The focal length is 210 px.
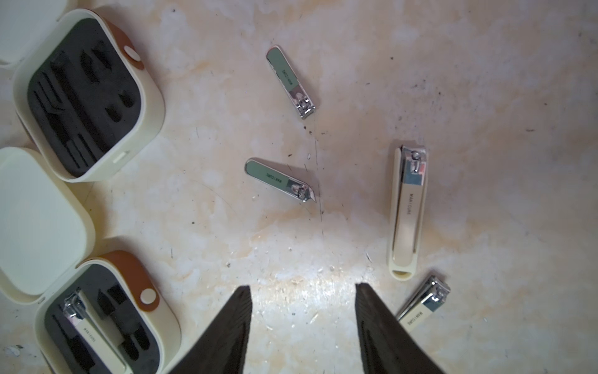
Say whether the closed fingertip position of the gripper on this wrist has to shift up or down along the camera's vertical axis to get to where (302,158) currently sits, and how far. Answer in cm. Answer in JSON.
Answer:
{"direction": "up", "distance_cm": 7.0}

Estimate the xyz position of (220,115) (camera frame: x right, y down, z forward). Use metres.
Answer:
(-0.065, -0.054, 0.175)

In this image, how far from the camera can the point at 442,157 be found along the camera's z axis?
0.151m

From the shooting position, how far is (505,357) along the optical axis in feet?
0.484

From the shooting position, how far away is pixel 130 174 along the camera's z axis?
0.189 m

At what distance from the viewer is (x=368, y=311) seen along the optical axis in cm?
8.5

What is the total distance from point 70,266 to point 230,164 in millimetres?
164

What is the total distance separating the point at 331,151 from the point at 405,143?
5.4cm

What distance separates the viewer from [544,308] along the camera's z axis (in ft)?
0.471

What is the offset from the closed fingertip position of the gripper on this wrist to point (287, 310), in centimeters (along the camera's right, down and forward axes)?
(-1.0, 4.5, 7.5)

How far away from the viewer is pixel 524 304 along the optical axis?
14.5 centimetres

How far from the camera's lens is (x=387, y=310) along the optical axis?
8.0 centimetres

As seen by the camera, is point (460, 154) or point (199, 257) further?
point (199, 257)

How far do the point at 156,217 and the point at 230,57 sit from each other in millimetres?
144

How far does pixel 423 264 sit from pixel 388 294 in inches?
1.29

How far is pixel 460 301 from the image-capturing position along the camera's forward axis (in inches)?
5.95

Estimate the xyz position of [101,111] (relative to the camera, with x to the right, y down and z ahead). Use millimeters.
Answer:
(-170, -58, 179)

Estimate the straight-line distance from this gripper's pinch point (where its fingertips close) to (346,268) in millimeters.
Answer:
77

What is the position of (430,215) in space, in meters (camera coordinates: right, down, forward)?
(0.096, 0.021, 0.153)

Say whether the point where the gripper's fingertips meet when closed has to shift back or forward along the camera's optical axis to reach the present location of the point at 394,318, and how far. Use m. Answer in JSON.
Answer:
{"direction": "back", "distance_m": 0.020}

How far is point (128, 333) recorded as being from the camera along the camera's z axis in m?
0.178

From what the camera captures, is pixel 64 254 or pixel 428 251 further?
pixel 64 254

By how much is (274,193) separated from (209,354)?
0.115 m

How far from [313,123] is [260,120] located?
0.141 ft

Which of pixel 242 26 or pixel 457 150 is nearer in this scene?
pixel 457 150
